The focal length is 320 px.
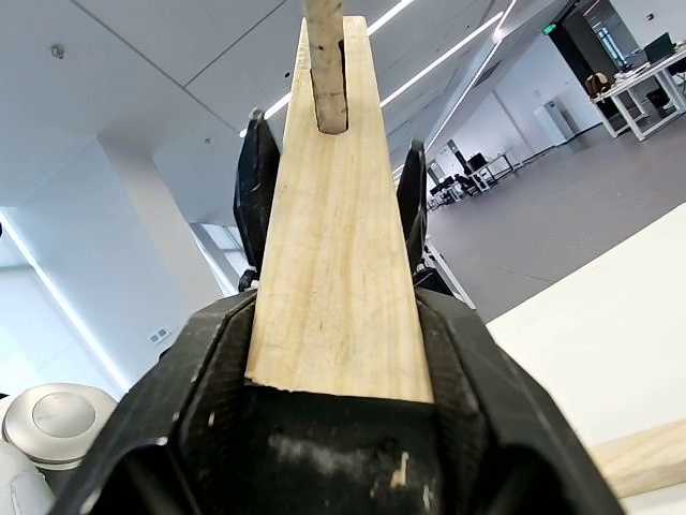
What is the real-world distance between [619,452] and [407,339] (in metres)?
0.297

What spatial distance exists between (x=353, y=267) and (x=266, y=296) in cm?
2.5

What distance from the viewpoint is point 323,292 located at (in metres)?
0.085

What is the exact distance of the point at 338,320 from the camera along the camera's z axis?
0.081 meters

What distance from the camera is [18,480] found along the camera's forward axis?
0.629 ft

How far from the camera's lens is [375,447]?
0.067 metres

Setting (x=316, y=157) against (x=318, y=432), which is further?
(x=316, y=157)

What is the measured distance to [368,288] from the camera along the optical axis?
0.086 m

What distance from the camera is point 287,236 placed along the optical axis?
96 mm

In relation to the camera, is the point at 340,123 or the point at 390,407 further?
the point at 340,123

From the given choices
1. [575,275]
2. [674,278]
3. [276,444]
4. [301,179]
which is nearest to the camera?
[276,444]

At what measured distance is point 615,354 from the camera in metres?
0.369

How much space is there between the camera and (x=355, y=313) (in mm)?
82

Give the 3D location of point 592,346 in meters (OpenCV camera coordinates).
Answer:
(0.314, 0.084, 0.406)

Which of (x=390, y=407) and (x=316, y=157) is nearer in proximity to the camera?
(x=390, y=407)

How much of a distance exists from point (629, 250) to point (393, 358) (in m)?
0.662

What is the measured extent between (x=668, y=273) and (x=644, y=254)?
0.271ft

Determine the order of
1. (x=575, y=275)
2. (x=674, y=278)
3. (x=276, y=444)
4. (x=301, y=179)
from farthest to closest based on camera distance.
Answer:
(x=575, y=275) → (x=674, y=278) → (x=301, y=179) → (x=276, y=444)

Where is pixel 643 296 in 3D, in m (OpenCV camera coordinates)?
(0.398, 0.024, 0.425)

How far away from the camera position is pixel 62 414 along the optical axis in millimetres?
244

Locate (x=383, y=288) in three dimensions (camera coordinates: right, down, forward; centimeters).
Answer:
(1.2, 0.3, 8.6)

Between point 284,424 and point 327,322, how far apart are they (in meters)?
0.025
